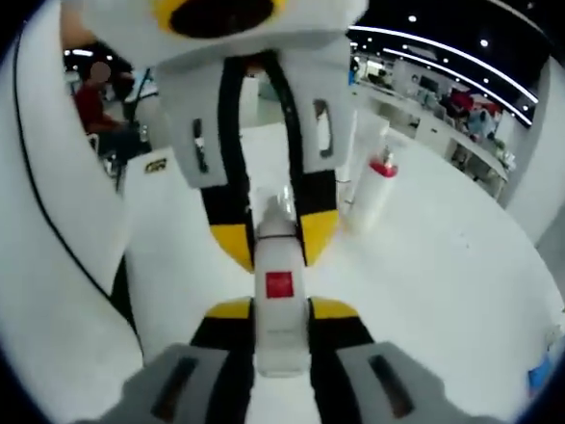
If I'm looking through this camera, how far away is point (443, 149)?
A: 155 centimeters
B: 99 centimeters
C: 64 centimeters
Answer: A: 155 centimeters
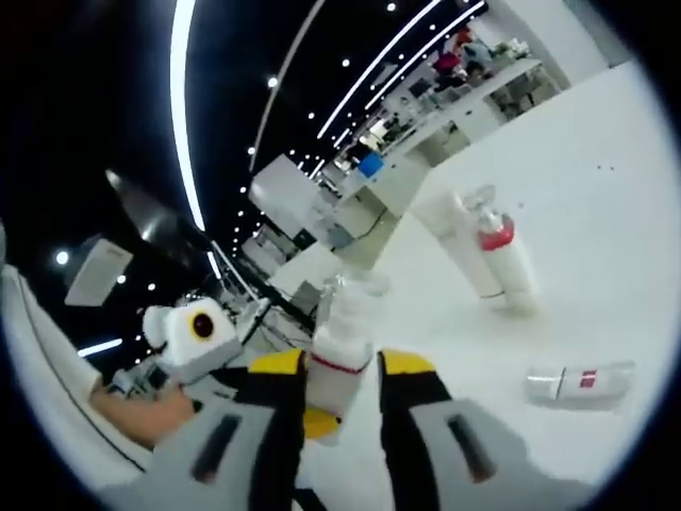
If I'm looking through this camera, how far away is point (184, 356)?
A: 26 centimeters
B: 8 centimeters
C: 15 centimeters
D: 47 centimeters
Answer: C: 15 centimeters
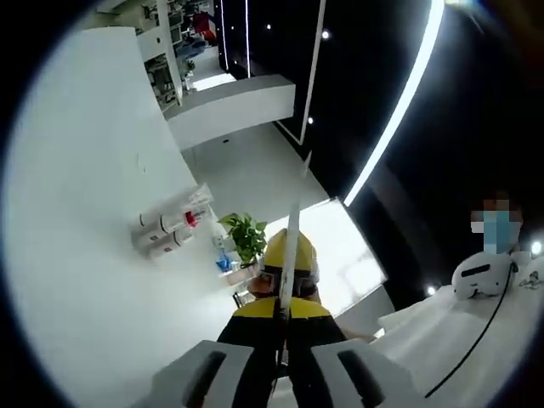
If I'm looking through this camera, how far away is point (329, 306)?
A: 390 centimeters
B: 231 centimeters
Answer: B: 231 centimeters
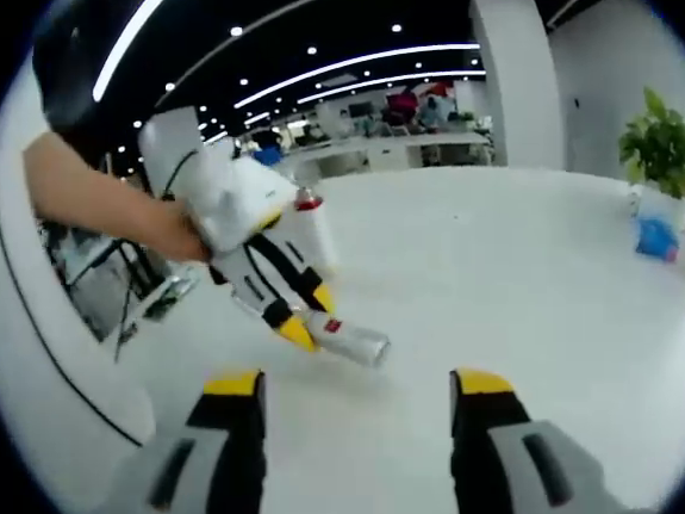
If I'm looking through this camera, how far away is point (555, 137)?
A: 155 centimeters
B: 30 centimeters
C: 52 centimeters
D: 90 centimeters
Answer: A: 155 centimeters
